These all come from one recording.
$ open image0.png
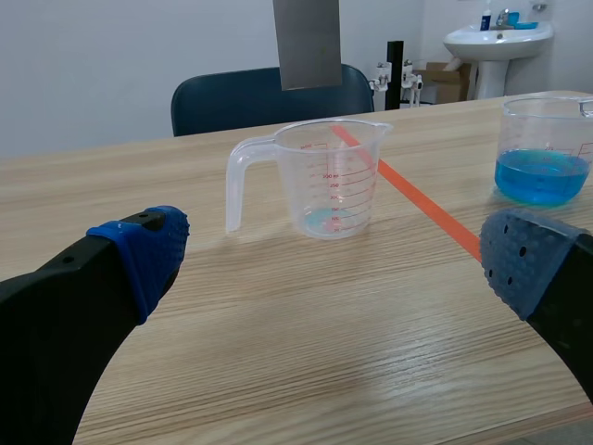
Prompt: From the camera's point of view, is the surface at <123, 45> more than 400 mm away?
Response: Yes

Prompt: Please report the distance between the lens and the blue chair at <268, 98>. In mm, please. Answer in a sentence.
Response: The range from the camera to the blue chair at <268, 98> is 782 mm.

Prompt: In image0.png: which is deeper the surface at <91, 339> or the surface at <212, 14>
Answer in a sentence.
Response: Of the surface at <91, 339> and the surface at <212, 14>, the one with the larger depth is the surface at <212, 14>.

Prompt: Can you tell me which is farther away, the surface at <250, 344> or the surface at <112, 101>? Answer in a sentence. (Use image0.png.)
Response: Measured from the camera, the farther of the surface at <250, 344> and the surface at <112, 101> is the surface at <112, 101>.

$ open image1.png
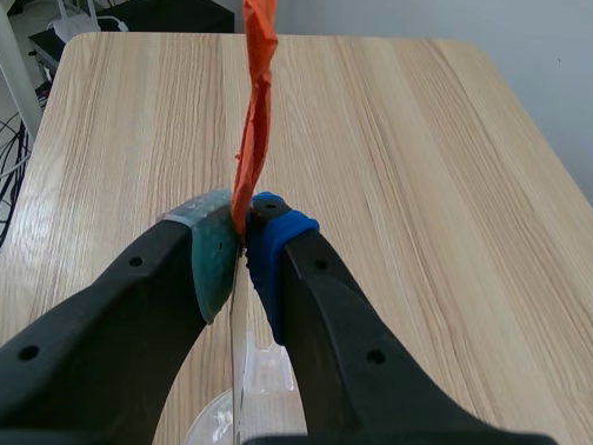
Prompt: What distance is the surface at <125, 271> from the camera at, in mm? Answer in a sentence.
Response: The distance from the camera to the surface at <125, 271> is 82 mm.

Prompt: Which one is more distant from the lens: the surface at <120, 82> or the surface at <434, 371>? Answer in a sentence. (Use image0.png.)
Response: Depth comparison of the surface at <120, 82> and the surface at <434, 371>: the farther is the surface at <120, 82>.

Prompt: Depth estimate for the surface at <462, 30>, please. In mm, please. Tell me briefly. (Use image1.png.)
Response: The depth of the surface at <462, 30> is 965 mm.

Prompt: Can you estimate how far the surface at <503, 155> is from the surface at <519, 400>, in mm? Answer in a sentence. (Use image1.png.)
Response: A straight line from the surface at <519, 400> to the surface at <503, 155> would be 294 mm long.

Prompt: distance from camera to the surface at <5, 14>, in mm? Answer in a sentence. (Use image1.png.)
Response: The surface at <5, 14> appears at a camera distance of 715 mm.

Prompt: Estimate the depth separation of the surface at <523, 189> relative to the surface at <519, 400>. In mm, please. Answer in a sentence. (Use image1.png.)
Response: From the viewpoint, the surface at <523, 189> is farther than the surface at <519, 400> by approximately 146 mm.

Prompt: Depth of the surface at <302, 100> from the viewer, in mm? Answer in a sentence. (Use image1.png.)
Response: The surface at <302, 100> lies at roughly 576 mm from the camera.

